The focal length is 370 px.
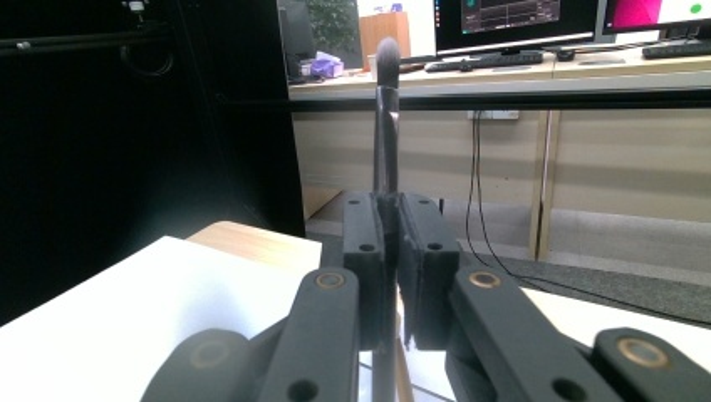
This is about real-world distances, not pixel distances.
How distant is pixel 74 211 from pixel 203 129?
0.53 meters

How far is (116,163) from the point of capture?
48.23 inches

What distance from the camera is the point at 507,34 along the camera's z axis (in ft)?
4.77

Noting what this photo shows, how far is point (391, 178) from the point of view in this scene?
0.393 ft

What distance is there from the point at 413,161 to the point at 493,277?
4.822ft

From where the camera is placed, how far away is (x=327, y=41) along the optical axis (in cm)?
298.2

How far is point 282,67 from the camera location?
1.25m

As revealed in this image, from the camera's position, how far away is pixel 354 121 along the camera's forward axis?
157.3 cm

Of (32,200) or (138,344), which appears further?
(32,200)

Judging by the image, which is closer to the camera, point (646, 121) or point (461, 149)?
point (646, 121)

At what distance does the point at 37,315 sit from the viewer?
1.428ft

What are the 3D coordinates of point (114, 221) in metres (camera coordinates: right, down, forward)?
(-0.811, 0.074, 1.223)

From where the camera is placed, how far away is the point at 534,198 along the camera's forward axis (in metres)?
1.35

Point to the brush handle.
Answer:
[386,126]

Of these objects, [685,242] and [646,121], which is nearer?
[646,121]

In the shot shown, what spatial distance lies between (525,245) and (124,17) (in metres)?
1.77

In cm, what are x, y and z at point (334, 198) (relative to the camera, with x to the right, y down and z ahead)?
(-12.8, -1.0, 229.0)

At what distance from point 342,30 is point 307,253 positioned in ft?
9.28
